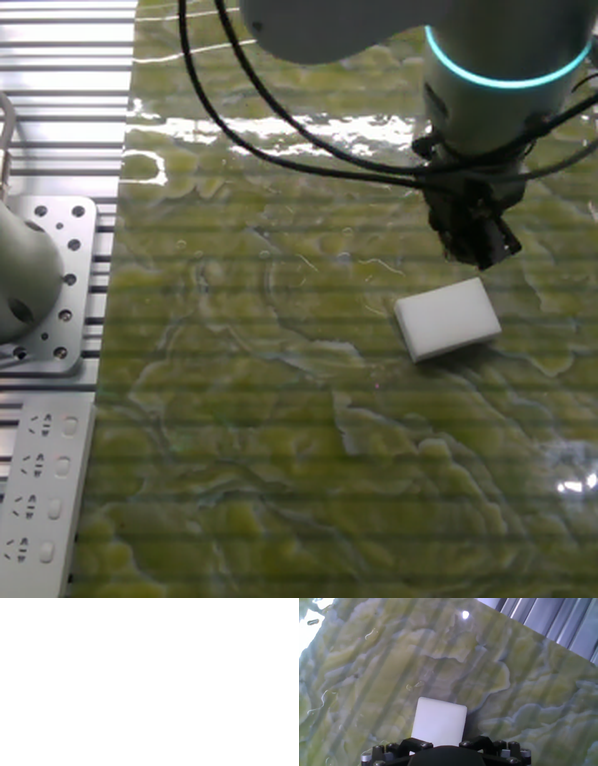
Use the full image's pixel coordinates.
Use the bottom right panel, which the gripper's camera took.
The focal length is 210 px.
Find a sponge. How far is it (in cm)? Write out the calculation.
Position in the image: (440, 720)
Endpoints: (414, 718), (463, 728)
Size in the image = sqrt((463 - 414)**2 + (728 - 718)**2) = 50 px
Physical size ~ 6.8 cm
Distance from the camera = focal length * physical size / size in the image = 210 * 6.8 / 50 = 28.6 cm
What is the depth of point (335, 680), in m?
0.316
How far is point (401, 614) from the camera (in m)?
0.321
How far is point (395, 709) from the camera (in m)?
0.315
